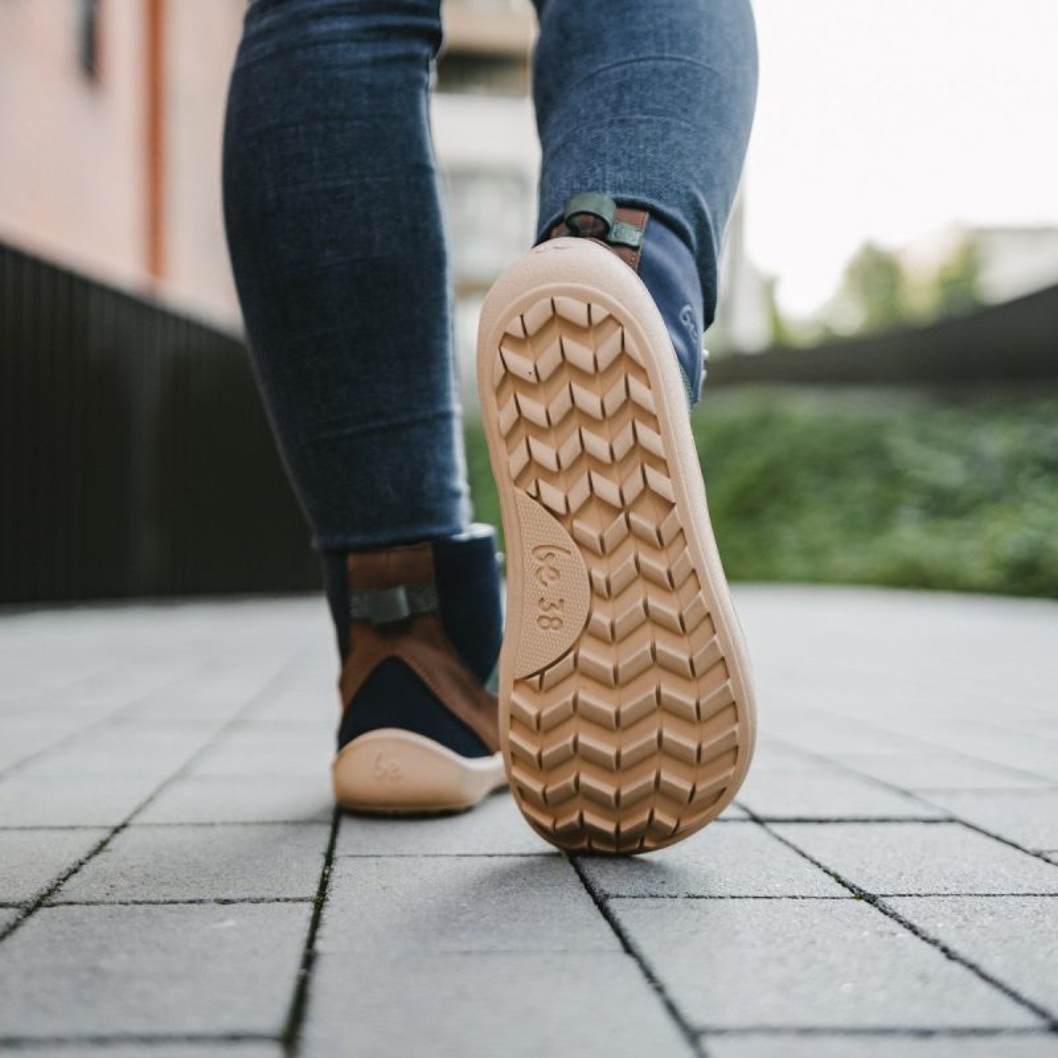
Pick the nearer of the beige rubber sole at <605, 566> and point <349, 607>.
beige rubber sole at <605, 566>

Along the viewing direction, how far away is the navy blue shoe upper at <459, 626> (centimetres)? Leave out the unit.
97.2

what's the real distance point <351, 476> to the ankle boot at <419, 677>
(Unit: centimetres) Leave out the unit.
10.1

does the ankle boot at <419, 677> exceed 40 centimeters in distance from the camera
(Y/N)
Y

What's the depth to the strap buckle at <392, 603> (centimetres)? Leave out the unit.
95.0

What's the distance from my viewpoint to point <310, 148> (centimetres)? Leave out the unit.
92.4

